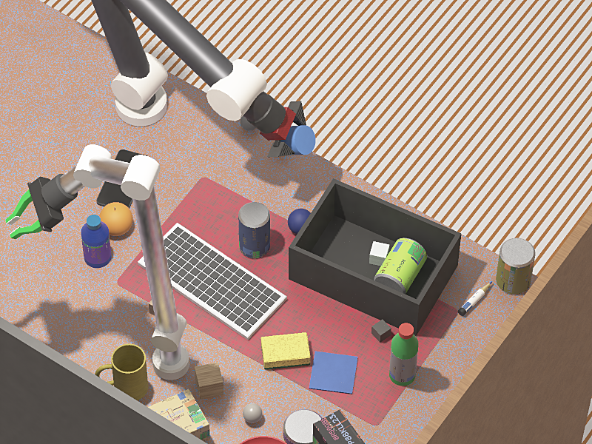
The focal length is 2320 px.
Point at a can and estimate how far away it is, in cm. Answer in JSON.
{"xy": [402, 265], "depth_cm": 483.5}
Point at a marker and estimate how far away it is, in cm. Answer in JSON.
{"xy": [473, 300], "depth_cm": 485.8}
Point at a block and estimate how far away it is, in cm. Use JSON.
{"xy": [381, 331], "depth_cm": 479.7}
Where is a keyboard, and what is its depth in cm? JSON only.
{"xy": [218, 283], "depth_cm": 488.1}
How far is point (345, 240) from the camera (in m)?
4.958
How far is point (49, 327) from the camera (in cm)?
483.2
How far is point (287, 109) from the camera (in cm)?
483.2
